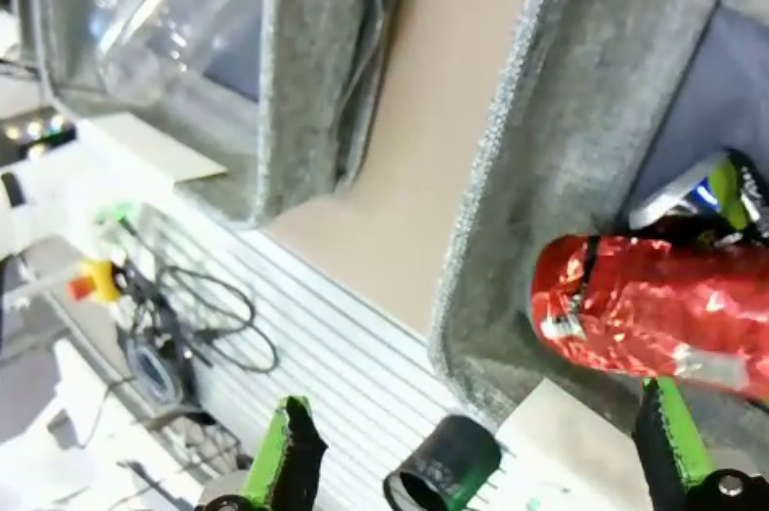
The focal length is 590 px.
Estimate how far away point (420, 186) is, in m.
0.34
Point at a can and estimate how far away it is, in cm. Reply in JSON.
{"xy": [743, 320], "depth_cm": 18.3}
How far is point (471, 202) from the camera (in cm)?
21.1
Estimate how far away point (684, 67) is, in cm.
22.9
